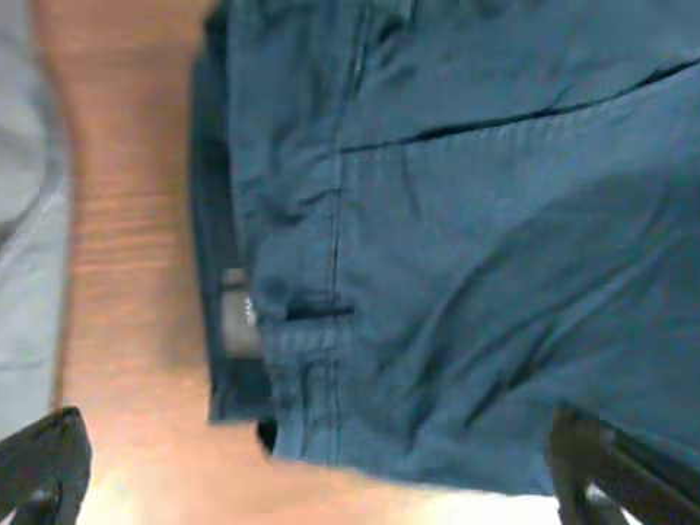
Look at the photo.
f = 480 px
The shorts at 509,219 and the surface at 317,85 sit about 12 cm from each other.
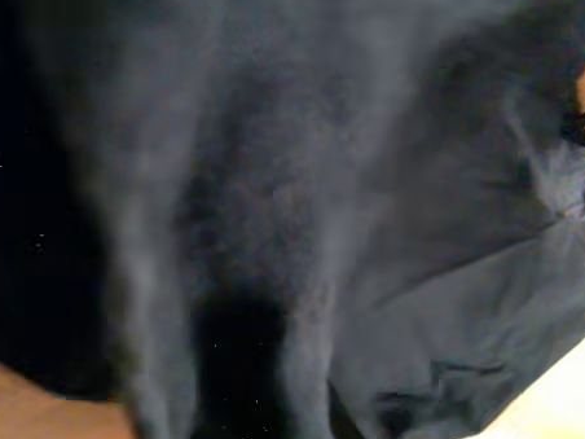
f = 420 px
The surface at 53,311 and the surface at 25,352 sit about 2 cm from each other.
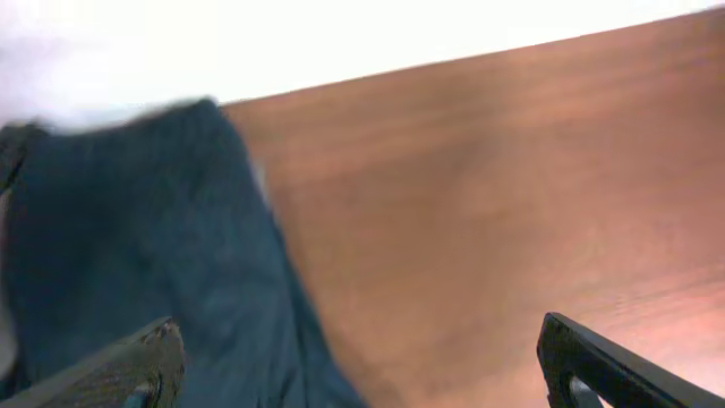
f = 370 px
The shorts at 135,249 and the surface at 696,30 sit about 89 cm from each other.
